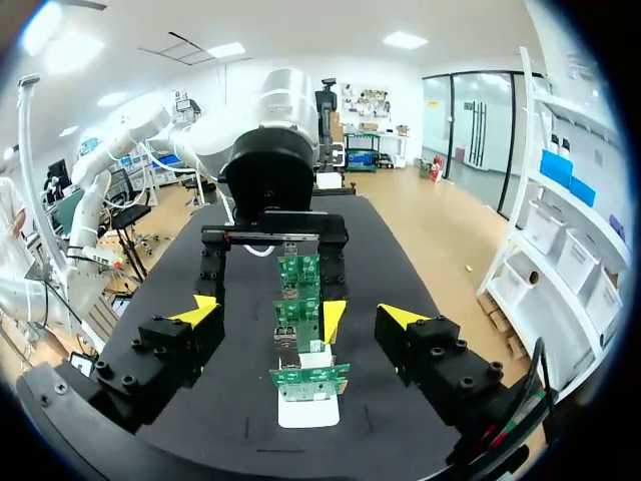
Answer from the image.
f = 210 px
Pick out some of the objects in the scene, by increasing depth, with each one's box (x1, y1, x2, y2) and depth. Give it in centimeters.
- green circuit board: [269, 364, 351, 402], 16.2 cm
- green circuit board: [273, 298, 322, 353], 22.0 cm
- green circuit board: [278, 255, 319, 300], 28.4 cm
- black office chair: [182, 176, 216, 206], 231.7 cm
- cardboard box: [330, 111, 344, 142], 301.4 cm
- blue bin: [349, 153, 373, 165], 358.5 cm

